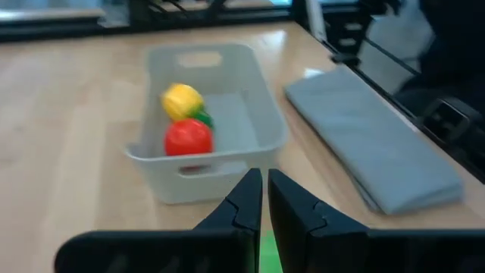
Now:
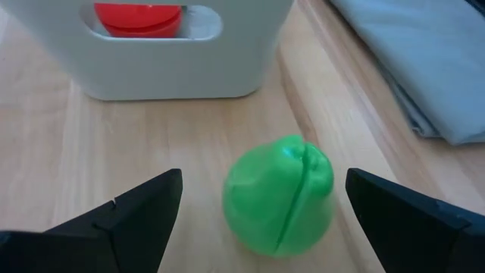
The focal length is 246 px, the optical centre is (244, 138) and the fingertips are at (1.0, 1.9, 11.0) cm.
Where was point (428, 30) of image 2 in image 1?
[370, 135]
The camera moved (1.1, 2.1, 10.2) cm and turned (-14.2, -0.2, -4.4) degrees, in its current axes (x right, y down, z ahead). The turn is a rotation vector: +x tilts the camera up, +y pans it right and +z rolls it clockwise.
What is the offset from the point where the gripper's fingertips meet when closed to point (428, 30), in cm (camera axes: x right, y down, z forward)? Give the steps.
Same point in image 1: (370, 135)
Lens distortion: small
With the camera's turn undone = (370, 135) rotated by (14.2, 0.2, 4.4) degrees = (377, 83)
Disparity in y = 83 - 30 = 53 px
Pixels from centre = 83 - 138 = -55 px
Depth = (focal length * move down - pixels from centre * move ahead) / disparity = (246 * 2.1 - (-55) * 10.2) / 53 = (516.6 - (-561)) / 53 = 1077.6 / 53 = 20.3 cm
Right of the camera ~ 15.4 cm
Down from the camera ~ -9.1 cm
Offset = (right, down, depth) - fingertips = (15.4, -9.1, 20.3) - (1.0, 1.9, 11.0) = (14.4, -11.0, 9.3) cm
Between the fingers? no
